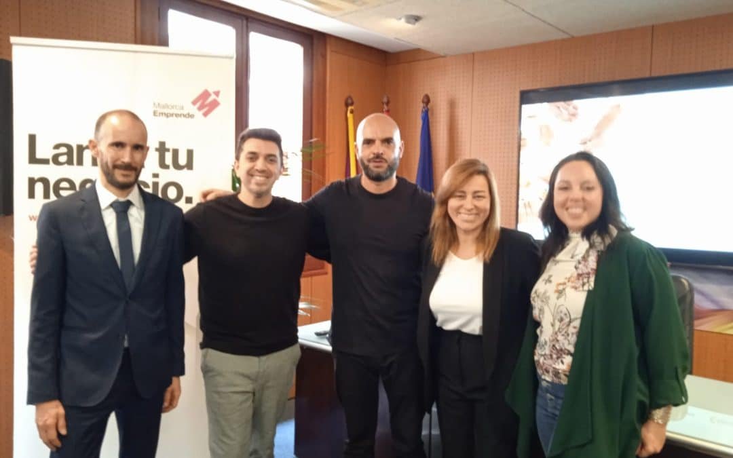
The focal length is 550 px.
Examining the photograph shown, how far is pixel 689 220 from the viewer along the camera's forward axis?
3.34 metres

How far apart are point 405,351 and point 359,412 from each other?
314mm

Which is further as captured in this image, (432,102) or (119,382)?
(432,102)

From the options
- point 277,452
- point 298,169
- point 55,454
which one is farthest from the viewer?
point 298,169

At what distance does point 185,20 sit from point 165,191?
5.36 feet

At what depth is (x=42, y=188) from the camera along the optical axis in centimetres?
241

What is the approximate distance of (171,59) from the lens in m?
2.59

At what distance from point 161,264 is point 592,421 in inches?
54.9

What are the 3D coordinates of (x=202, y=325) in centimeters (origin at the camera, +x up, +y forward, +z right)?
(-37, 208, -62)

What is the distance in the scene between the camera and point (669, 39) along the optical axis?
350cm

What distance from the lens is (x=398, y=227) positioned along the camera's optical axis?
215 centimetres

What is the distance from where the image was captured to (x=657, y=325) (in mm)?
1492

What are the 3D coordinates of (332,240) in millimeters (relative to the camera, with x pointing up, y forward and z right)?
(-47, 2221, -139)

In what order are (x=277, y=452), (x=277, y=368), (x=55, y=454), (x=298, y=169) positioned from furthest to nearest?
(x=298, y=169) → (x=277, y=452) → (x=277, y=368) → (x=55, y=454)

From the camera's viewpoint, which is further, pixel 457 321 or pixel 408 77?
pixel 408 77

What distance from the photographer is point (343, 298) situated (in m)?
2.16

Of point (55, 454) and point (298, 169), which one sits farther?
point (298, 169)

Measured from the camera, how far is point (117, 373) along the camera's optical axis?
1.69 meters

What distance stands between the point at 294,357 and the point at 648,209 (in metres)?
2.58

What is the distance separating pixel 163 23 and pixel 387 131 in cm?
200

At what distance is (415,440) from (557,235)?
96cm

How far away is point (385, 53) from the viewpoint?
16.3 feet

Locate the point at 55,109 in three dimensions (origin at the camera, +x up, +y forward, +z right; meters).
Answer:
(0.53, 2.41, -1.37)
